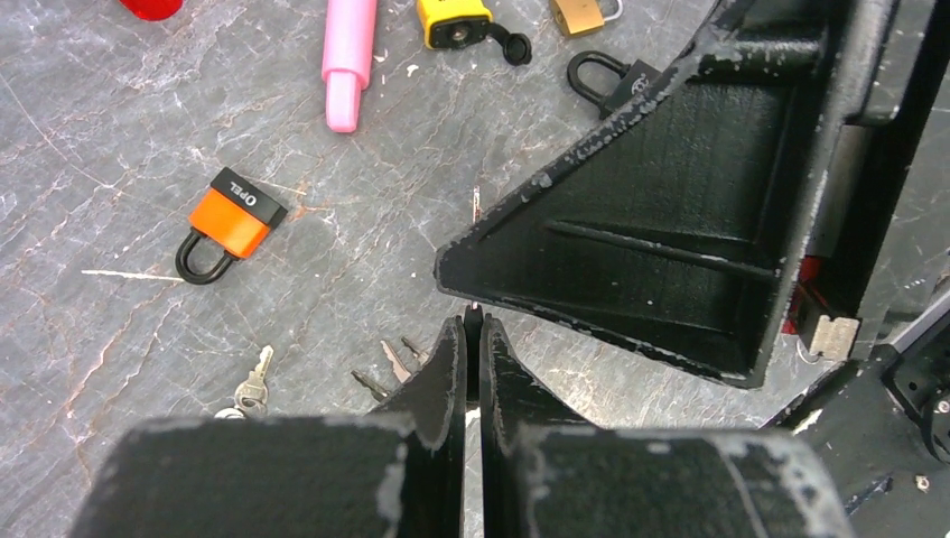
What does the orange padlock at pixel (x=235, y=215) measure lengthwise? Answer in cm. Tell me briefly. About 7.3 cm.
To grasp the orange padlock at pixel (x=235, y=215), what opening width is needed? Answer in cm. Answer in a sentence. It measures about 4.3 cm.
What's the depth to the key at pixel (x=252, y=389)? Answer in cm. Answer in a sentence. I'd say 29.7 cm.
